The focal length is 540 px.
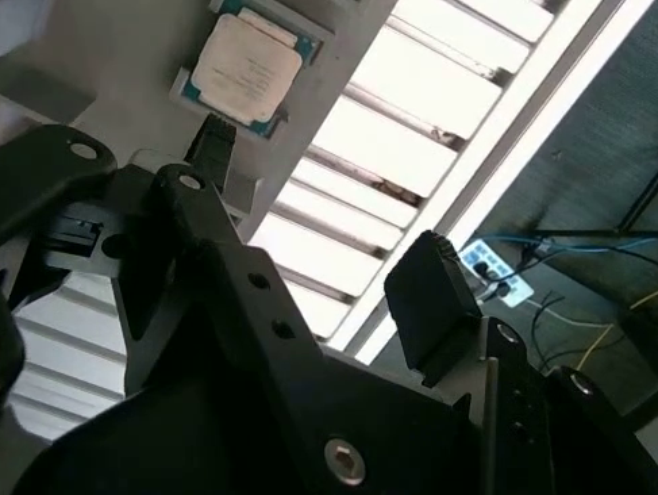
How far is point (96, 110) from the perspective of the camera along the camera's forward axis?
0.266m

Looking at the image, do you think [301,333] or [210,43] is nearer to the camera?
[301,333]

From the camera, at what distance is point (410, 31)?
26.0 centimetres

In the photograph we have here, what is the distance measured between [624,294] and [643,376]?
337 millimetres

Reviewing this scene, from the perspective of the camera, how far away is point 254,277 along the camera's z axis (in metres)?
0.090

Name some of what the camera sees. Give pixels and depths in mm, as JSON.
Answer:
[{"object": "cpu", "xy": [249, 71], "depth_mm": 245}]

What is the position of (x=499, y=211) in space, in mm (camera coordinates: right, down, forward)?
(390, -84, 1262)

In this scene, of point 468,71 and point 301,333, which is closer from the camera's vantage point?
point 301,333

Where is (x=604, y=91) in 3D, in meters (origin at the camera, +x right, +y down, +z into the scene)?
(0.565, -0.322, 1.124)

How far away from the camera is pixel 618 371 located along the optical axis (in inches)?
60.80

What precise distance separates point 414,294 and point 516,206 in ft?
3.893

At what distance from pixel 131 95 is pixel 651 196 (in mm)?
1203

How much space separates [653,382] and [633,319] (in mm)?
317

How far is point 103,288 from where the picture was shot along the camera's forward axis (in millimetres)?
340

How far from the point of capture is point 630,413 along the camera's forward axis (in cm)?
164.4

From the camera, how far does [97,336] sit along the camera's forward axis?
35.9cm

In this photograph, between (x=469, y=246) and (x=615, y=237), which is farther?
(x=469, y=246)

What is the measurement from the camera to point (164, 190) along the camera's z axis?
10.8 centimetres
